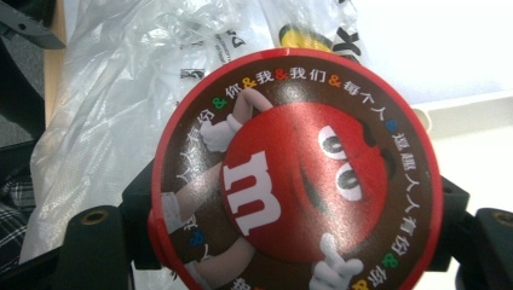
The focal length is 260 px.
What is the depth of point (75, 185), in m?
0.150
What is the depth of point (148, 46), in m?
0.194
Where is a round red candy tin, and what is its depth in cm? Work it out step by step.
Location: (297, 186)
Opposite edges: (154, 167), (437, 170)
Size in the image = √((437 − 154)² + (170 − 167)²) = 283 px
Real size ≈ 5.7 cm
Depth = focal length × real size ÷ size in the image = 260 × 5.7 ÷ 283 = 5.2 cm
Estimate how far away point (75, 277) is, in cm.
4.3
